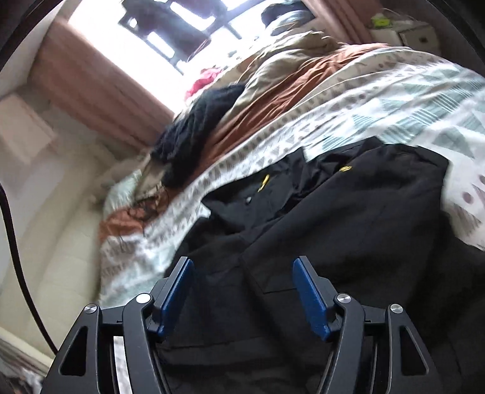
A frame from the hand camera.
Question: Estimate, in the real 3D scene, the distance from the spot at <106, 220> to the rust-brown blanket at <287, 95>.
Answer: approx 43.0 inches

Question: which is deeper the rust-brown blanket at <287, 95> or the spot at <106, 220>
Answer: The more distant is the spot at <106, 220>.

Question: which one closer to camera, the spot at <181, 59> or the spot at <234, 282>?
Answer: The spot at <234, 282> is closer to the camera.

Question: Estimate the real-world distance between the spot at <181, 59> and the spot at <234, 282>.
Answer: About 71.9 inches.

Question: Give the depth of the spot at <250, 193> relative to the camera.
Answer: Maybe 16.0 inches.

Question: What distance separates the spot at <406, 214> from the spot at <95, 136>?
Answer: 78.6 inches or so.

